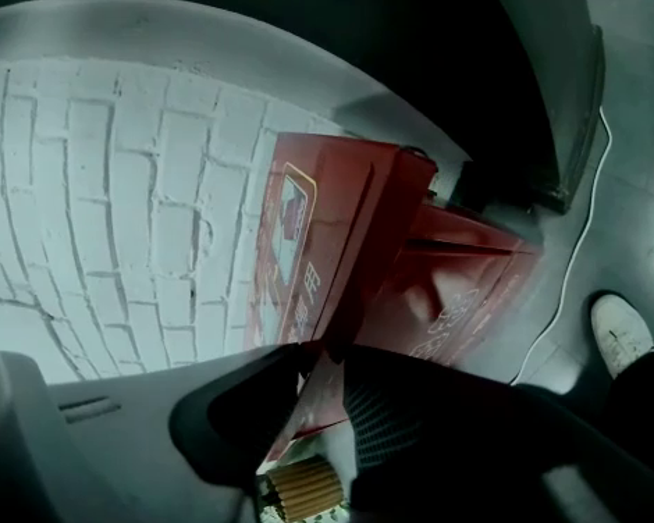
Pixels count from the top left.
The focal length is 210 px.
Identify the one closer to the camera: pixel (369, 100) or pixel (217, 255).

pixel (369, 100)

Identify the one closer to the camera: pixel (174, 298) or pixel (233, 337).

pixel (174, 298)

Estimate the distance from the camera to pixel (259, 209). Give it in centimetres. Round it.

28 centimetres

Would pixel (344, 121) be more than 10 centimetres from the camera in this shot?

yes

At what distance from the camera does pixel (152, 249) appear (centimetres)? Round it.

25 centimetres

Say how far pixel (259, 209) is from pixel (174, 298). Give it in centimetres. Round it.

21 centimetres

